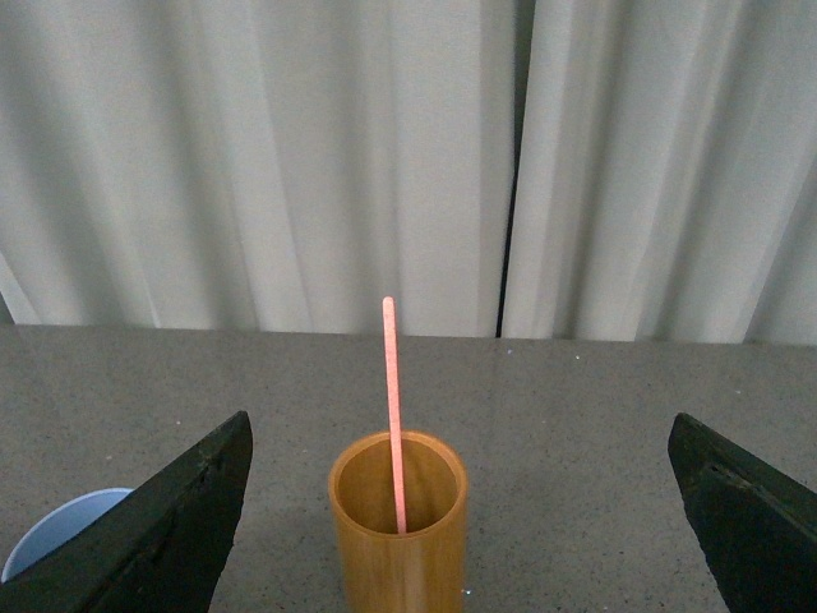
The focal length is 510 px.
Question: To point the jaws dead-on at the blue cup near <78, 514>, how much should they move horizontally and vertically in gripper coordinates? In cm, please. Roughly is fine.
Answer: Shift 20 centimeters left and 18 centimeters down.

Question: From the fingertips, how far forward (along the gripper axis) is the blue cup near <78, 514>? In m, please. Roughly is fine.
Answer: 0.12 meters from the fingertips.

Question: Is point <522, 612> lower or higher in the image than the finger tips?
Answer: Point <522, 612> is lower in the image.

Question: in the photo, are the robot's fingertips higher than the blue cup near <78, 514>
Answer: Yes.

